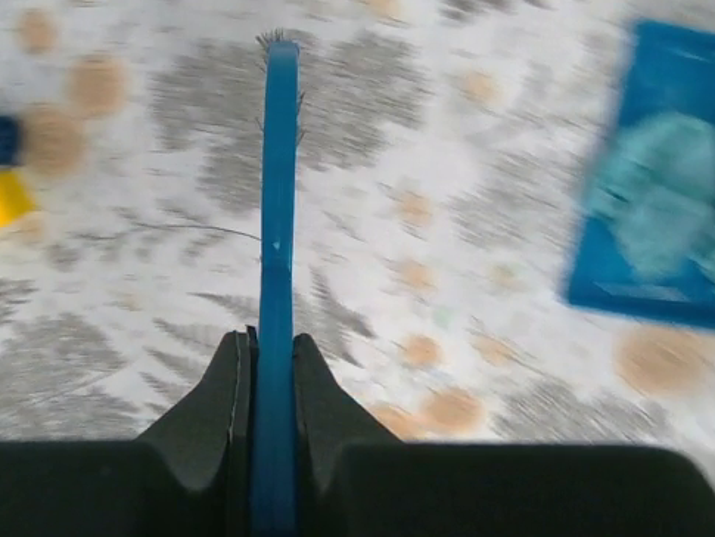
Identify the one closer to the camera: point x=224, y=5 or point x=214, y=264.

point x=224, y=5

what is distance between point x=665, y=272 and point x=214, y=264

219 millimeters

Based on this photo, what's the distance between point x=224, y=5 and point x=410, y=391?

217 millimeters

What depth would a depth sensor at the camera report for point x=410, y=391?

349 millimeters

